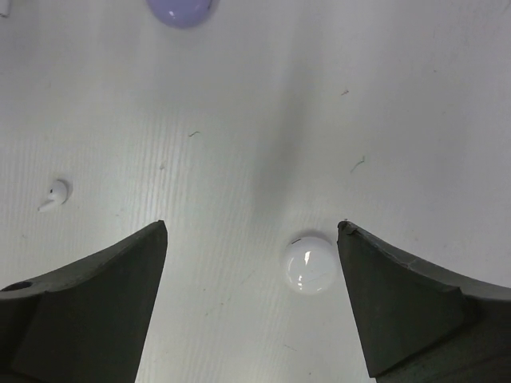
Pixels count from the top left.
Query: Would you disagree or agree with calling it a mistake to say the lilac disc is right of the gripper from the camera's view?
1) agree 2) disagree
Result: 1
Query: If you walked around to the far side and faced the camera, would the lilac disc be on your left or right relative to the white stemmed earbud near (59, 191)?
1) left 2) right
Result: 1
Query: Relative to the white stemmed earbud near (59, 191), does the gripper go away from or toward it when sliding slightly right in the camera's view?
1) away from 2) toward
Result: 1
